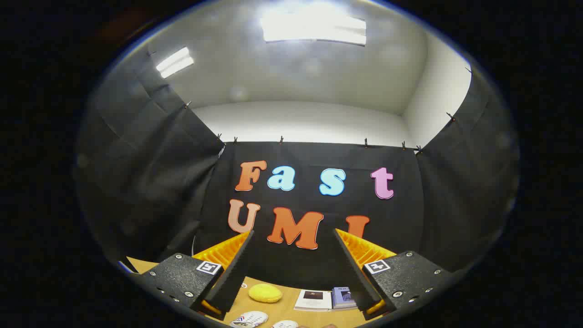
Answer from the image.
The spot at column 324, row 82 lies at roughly 2.09 m from the camera.
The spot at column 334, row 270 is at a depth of 0.72 m.
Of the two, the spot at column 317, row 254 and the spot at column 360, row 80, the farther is the spot at column 360, row 80.
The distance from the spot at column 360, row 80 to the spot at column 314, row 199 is 2.31 m.
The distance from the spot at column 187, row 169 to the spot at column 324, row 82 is 2.44 m.
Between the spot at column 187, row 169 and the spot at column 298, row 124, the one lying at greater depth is the spot at column 298, row 124.
